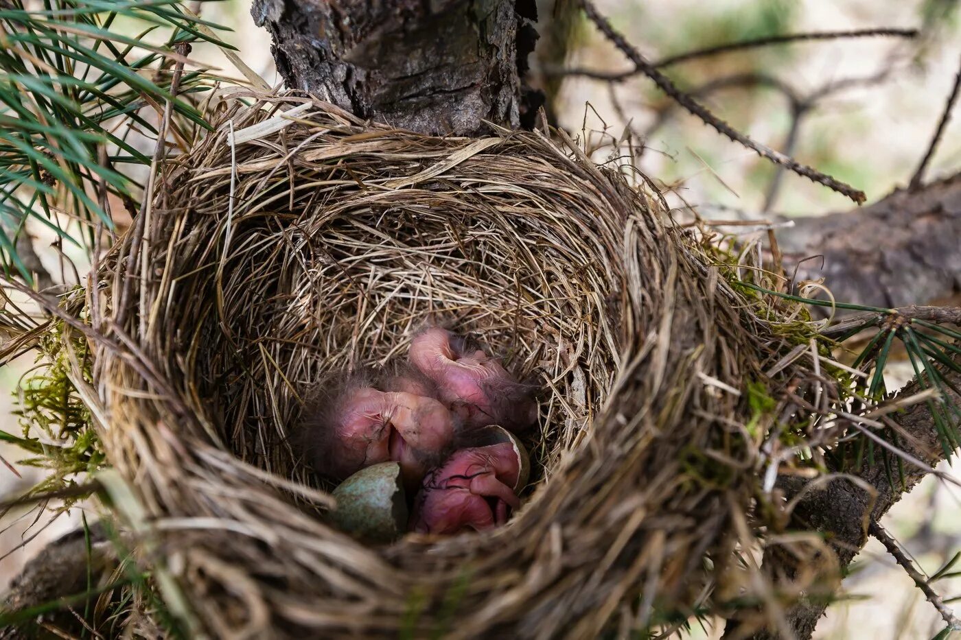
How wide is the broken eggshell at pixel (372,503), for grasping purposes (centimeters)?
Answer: 2.0 cm
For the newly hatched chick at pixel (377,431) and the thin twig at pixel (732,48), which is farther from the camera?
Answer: the thin twig
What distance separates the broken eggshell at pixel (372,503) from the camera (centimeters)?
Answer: 20.0 cm
